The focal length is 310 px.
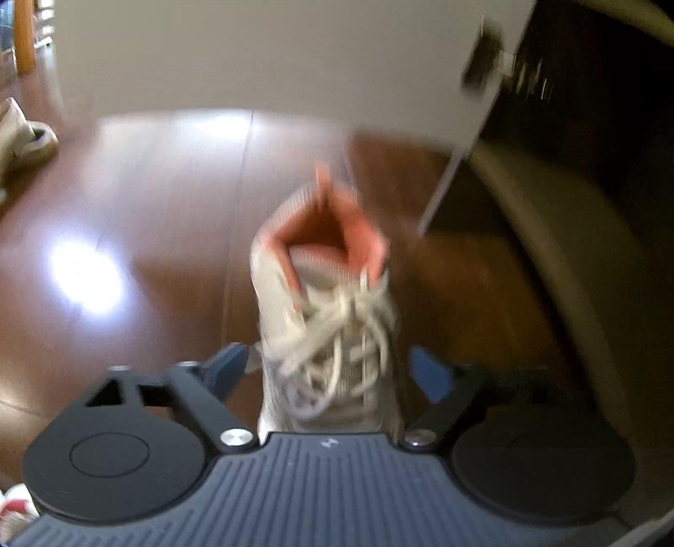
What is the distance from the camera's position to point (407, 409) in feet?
0.76

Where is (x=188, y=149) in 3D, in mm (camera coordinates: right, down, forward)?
(-205, -175, 392)

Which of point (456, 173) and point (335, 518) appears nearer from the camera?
point (335, 518)

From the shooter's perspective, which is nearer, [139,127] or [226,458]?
[226,458]

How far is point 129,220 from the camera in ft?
0.95

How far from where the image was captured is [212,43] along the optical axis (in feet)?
0.56

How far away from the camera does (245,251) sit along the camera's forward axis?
30.0 centimetres

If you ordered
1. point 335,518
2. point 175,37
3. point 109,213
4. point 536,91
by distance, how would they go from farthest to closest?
point 109,213, point 536,91, point 175,37, point 335,518

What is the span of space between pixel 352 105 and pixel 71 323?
0.31 meters

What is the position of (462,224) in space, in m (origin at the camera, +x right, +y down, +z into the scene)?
(0.160, -0.057, 0.358)

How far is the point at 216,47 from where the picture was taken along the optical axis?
0.573ft

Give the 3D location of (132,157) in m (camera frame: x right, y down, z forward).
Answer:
(-0.283, -0.163, 0.359)

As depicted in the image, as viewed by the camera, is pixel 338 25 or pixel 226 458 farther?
pixel 338 25

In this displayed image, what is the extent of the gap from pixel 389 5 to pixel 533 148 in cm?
20.4

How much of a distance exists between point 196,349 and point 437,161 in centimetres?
49.1

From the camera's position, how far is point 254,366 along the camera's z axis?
23.2 centimetres

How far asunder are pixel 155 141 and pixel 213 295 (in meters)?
0.30

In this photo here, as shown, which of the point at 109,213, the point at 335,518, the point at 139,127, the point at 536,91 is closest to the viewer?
the point at 335,518

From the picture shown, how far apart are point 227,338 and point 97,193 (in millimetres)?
266

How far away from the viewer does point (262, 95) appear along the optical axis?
0.21 meters

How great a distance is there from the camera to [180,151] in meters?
0.39

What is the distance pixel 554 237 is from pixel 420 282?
0.15 metres

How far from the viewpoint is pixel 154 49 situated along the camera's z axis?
0.16 meters
